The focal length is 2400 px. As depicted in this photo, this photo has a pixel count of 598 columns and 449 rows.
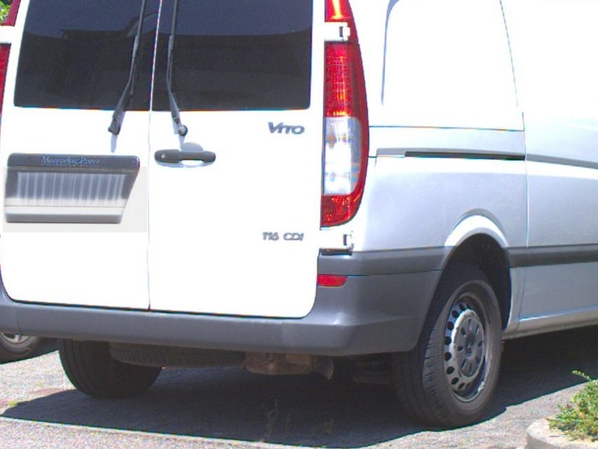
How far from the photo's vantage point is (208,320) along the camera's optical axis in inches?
361

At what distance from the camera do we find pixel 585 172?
409 inches

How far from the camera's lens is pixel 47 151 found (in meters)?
9.59

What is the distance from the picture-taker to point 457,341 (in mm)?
9260

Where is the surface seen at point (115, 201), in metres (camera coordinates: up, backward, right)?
(0.09, -9.40, -0.72)

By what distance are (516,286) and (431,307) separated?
0.90 m

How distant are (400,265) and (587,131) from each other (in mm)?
1736

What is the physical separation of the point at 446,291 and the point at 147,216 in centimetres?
119

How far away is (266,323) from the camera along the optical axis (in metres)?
9.08

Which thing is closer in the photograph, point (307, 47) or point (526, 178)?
point (307, 47)

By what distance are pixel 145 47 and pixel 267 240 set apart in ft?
2.98

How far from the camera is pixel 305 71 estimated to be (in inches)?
351

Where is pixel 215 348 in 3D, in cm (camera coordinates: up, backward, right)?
(-47, -913, -32)

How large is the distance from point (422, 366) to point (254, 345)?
2.28 feet

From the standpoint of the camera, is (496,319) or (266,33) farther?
(496,319)

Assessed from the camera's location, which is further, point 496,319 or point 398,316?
point 496,319

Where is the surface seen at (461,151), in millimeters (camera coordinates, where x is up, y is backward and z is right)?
(283, -9375, 636)

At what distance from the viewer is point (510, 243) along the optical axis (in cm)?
973

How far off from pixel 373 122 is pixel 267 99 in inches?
15.9

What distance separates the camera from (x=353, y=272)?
8929 mm

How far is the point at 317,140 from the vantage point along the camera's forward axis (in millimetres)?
8913
